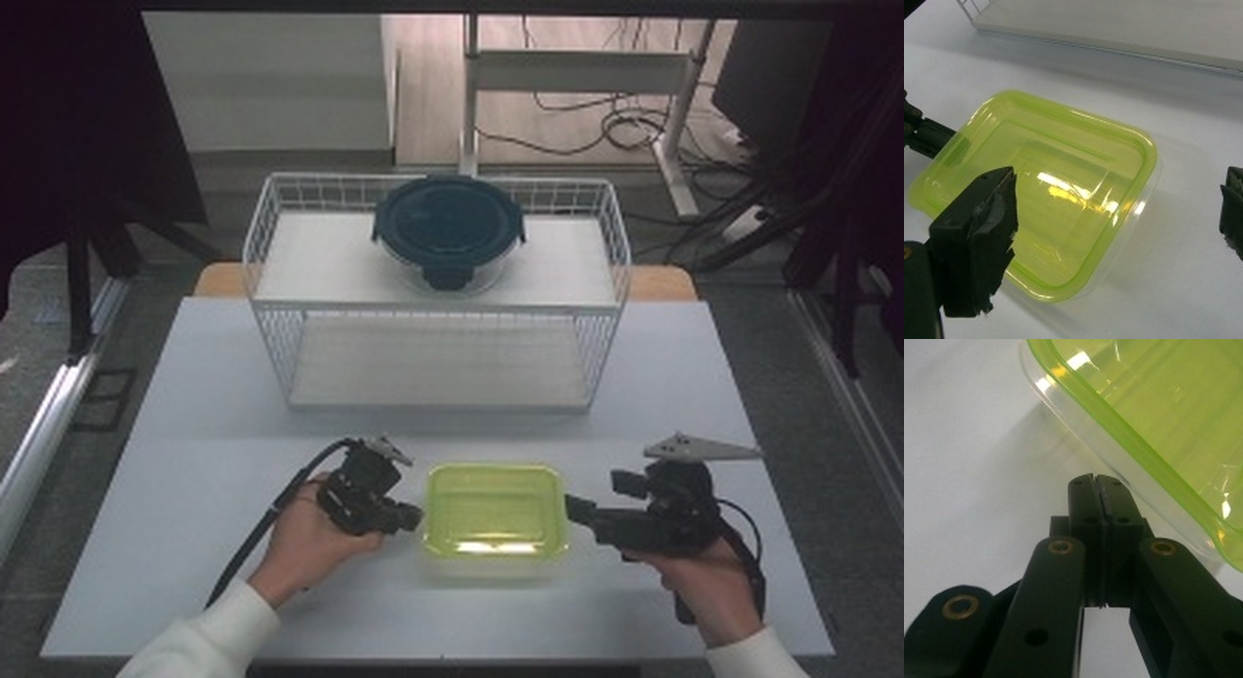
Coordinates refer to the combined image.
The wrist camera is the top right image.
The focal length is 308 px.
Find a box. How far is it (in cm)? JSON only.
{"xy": [1041, 191], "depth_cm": 24.2}
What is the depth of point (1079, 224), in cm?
22.0
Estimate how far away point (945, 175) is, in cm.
22.2
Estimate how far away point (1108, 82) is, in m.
0.286
